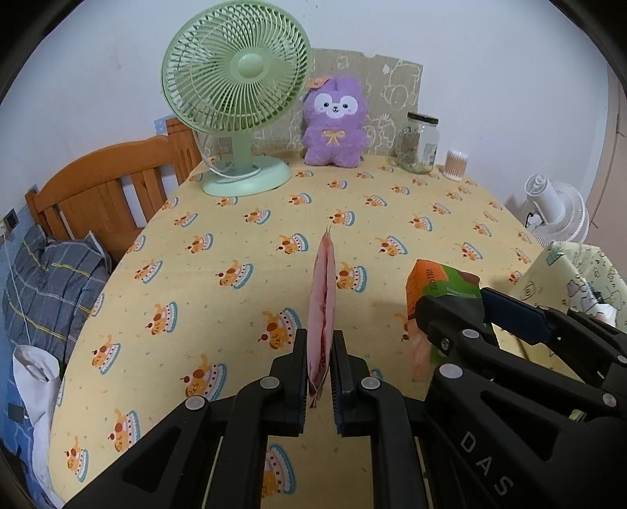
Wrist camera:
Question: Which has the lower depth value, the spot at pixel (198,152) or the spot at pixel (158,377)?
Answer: the spot at pixel (158,377)

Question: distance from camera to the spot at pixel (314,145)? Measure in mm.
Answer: 448 millimetres

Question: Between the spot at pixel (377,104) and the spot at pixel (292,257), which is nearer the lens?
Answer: the spot at pixel (292,257)

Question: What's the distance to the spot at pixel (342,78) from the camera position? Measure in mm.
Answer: 408 millimetres

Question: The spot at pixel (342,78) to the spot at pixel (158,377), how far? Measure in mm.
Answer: 610 millimetres

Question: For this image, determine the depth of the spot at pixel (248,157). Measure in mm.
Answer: 395 millimetres

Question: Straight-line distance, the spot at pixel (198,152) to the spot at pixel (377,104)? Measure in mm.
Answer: 464 millimetres

